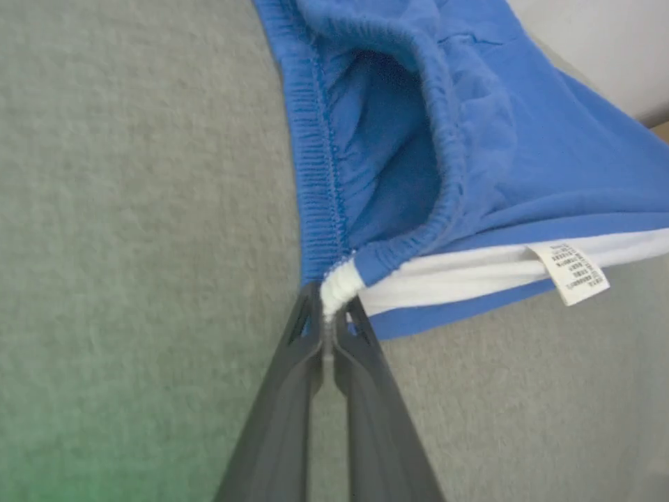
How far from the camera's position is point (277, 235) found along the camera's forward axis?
0.386 ft

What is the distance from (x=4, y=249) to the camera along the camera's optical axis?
8.0 cm

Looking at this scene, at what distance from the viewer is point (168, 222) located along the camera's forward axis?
0.330 feet

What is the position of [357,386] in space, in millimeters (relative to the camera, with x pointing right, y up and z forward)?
(5, -28, 69)

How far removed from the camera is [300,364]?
73mm

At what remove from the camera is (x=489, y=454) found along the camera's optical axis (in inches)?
5.83

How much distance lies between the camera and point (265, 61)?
13.7cm

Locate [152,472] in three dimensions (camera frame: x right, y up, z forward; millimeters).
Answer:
(-46, -56, 84)

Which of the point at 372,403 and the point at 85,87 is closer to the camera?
the point at 372,403

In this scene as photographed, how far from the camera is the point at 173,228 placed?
0.331 feet

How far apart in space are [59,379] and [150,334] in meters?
0.021

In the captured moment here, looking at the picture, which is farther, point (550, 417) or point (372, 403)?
point (550, 417)

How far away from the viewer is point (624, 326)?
0.258 meters

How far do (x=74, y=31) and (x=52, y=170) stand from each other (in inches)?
1.87

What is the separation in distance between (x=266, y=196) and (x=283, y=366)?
65 mm

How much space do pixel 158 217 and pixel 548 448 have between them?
0.702ft

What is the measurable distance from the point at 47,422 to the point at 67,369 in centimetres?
1.2

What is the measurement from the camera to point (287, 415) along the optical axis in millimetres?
62

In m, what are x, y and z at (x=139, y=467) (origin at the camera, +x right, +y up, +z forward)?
(-0.049, -0.054, 0.082)

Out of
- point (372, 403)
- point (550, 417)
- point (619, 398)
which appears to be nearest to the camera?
point (372, 403)

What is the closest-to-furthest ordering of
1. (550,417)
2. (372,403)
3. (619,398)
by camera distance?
1. (372,403)
2. (550,417)
3. (619,398)

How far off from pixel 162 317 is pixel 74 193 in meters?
0.040

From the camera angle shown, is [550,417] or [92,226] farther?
[550,417]
